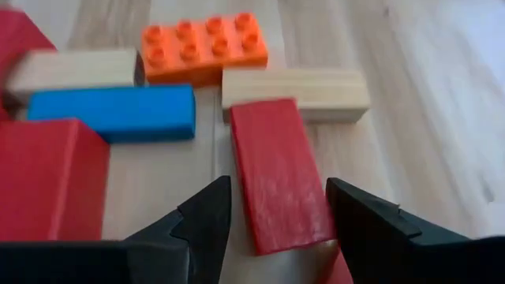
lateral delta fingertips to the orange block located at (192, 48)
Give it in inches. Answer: left by 1.7
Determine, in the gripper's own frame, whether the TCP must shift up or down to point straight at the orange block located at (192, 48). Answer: up
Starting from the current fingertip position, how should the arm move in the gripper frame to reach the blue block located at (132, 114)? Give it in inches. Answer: left by 2.7 / up by 1.0 / forward by 0.8
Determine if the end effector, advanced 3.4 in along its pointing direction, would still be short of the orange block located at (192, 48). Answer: no
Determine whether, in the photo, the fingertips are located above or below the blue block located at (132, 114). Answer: below
